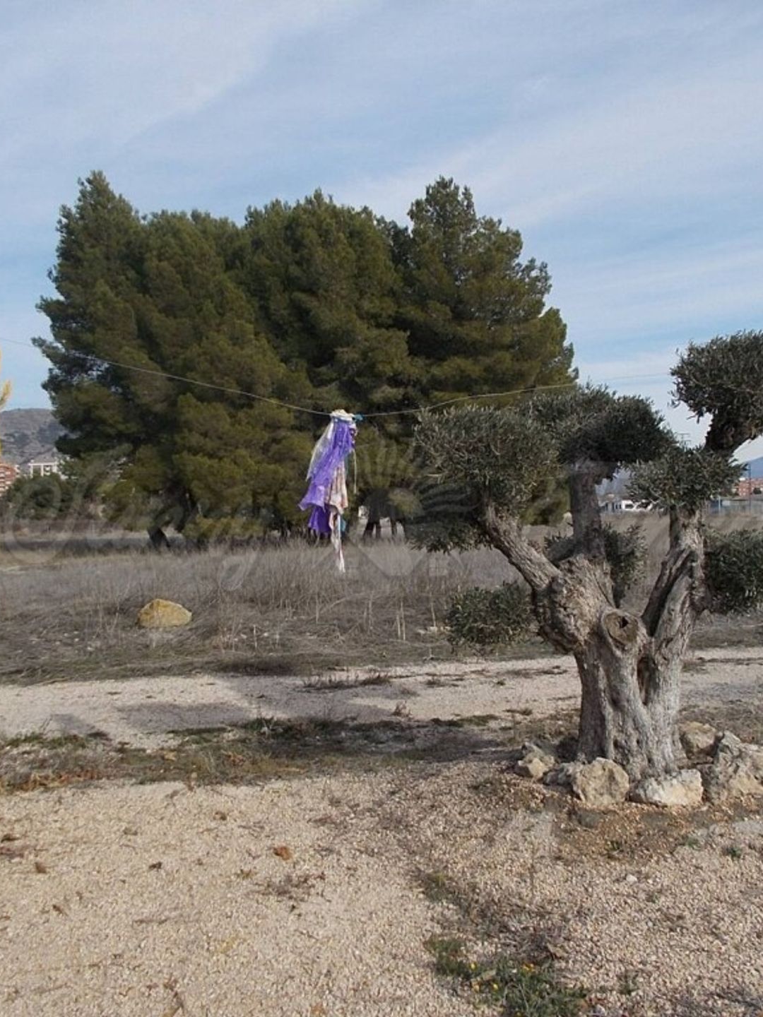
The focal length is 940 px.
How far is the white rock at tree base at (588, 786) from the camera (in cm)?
423.8
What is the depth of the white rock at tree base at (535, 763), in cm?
460.9
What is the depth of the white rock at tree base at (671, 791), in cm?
419.9
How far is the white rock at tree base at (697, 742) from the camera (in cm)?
485.5
